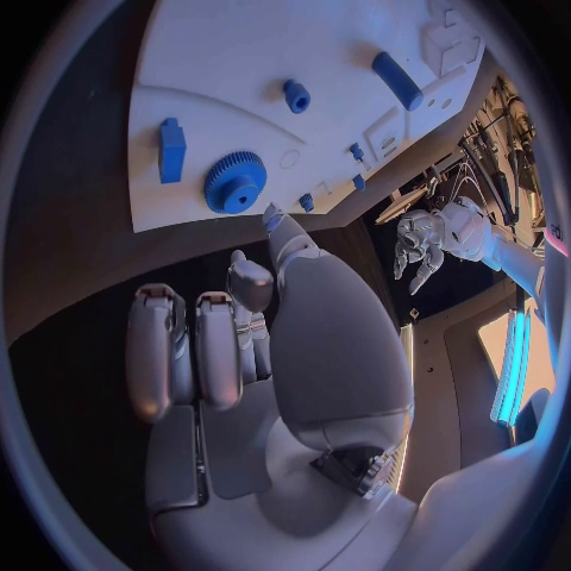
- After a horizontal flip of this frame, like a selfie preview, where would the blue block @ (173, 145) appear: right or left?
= right
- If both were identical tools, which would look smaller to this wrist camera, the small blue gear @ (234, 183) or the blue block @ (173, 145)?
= the small blue gear
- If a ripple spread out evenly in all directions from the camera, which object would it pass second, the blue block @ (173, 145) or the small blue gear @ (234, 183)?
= the small blue gear
